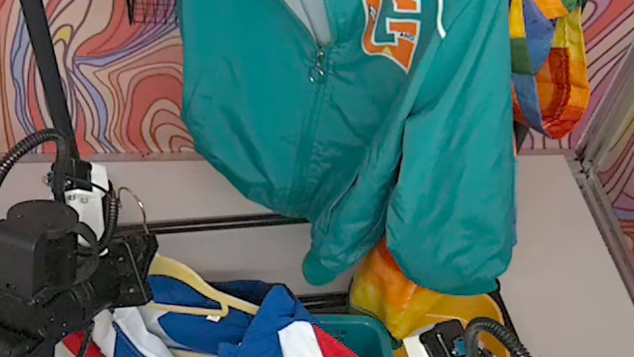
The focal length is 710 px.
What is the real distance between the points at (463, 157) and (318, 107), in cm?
19.8
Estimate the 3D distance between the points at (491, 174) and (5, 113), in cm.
82.7
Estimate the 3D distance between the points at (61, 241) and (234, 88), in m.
0.321
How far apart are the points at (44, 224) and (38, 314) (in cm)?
7.0
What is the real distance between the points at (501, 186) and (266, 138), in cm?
26.9
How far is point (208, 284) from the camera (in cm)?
74.3
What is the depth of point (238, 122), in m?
0.821
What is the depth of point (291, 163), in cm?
84.8
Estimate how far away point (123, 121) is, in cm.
120.8
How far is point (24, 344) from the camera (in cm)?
53.8
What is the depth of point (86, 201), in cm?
66.6
